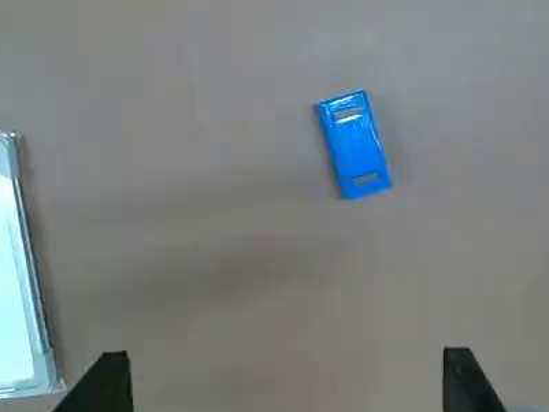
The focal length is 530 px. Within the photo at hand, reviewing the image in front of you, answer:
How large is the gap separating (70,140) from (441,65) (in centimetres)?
41.8

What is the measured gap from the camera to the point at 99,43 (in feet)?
1.909

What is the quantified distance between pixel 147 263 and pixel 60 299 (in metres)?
0.109

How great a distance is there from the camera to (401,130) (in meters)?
0.572

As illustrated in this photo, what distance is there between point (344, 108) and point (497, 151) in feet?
0.596

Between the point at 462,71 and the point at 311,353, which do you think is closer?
the point at 462,71

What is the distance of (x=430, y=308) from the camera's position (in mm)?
605

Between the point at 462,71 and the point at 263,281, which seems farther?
the point at 263,281

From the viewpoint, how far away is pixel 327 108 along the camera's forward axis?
54.6 cm

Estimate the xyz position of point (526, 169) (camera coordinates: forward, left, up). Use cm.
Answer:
(56.9, -28.2, 4.1)

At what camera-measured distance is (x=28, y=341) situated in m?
0.636

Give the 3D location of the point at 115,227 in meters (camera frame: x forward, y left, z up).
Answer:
(0.617, 0.177, -0.023)

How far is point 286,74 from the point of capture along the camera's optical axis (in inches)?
22.51

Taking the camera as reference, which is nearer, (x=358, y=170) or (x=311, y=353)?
(x=358, y=170)

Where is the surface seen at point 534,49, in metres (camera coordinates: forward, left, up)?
(0.545, -0.285, 0.170)

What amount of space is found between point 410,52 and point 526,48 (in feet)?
0.420

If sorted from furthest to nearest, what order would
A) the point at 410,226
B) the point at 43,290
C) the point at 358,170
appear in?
the point at 43,290 > the point at 410,226 > the point at 358,170

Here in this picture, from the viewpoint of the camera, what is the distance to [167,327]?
0.633 metres

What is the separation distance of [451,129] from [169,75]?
31.6 cm

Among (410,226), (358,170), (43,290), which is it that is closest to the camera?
(358,170)

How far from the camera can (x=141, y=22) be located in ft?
1.884

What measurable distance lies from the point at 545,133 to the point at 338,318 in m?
0.313

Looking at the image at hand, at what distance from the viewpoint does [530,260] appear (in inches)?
23.09
